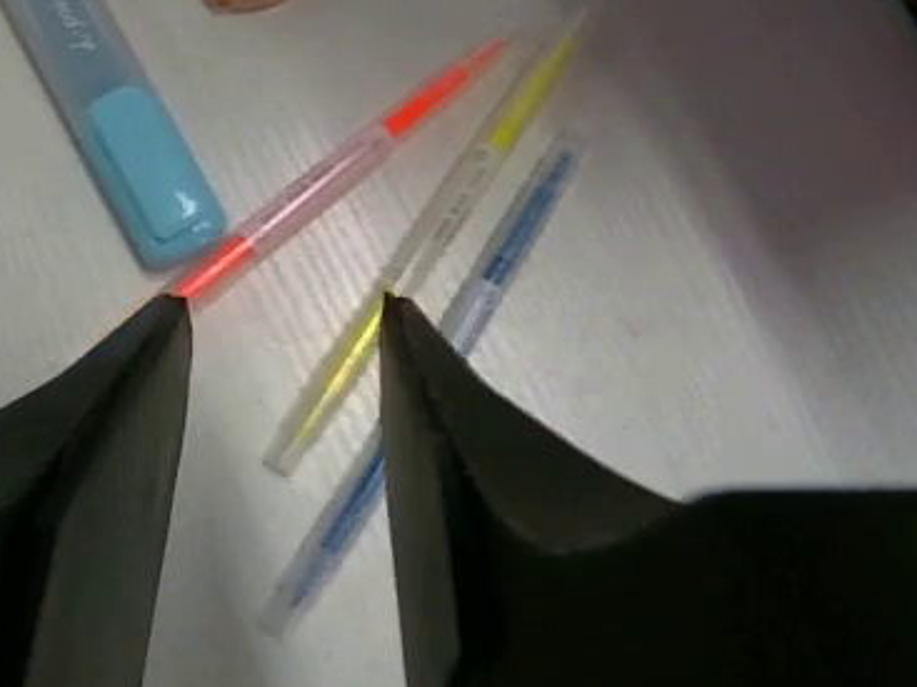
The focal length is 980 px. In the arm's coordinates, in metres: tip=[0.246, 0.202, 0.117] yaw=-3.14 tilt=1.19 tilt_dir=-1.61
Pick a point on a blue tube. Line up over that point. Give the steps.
Blue tube: at (93, 76)
Spot straight below the gripper: (255, 397)
Gap right in the picture ~ -0.045 m
Gap up in the picture ~ 0.079 m
Picture right, in the arm's axes = (cos(yaw), sin(yaw)) = (cos(-3.14), sin(-3.14)) = (-1.000, -0.002)
Picture up, in the arm's axes = (-sin(yaw), cos(yaw)) = (0.002, -1.000)
Move = gap right * picture right + gap up * picture up = -0.045 * (-1.000, -0.002) + 0.079 * (0.002, -1.000) = (0.045, -0.079) m
Goal = tip + move = (0.246, 0.202) + (0.045, -0.079) = (0.291, 0.123) m
Length of the move = sqrt(0.045**2 + (-0.079)**2) = 0.091 m
Lined up to begin with (within 0.02 m)? 0.091 >= 0.02, so no
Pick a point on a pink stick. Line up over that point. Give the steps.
Pink stick: at (336, 181)
Spot straight below the gripper: (255, 397)
Gap right in the picture ~ 0.020 m
Gap up in the picture ~ 0.056 m
Picture right, in the arm's axes = (cos(yaw), sin(yaw)) = (cos(-3.14), sin(-3.14)) = (-1.000, -0.002)
Picture up, in the arm's axes = (-sin(yaw), cos(yaw)) = (0.002, -1.000)
Move = gap right * picture right + gap up * picture up = 0.020 * (-1.000, -0.002) + 0.056 * (0.002, -1.000) = (-0.020, -0.056) m
Goal = tip + move = (0.246, 0.202) + (-0.020, -0.056) = (0.226, 0.146) m
Length of the move = sqrt((-0.020)**2 + (-0.056)**2) = 0.059 m
Lined up to begin with (within 0.02 m)? 0.059 >= 0.02, so no
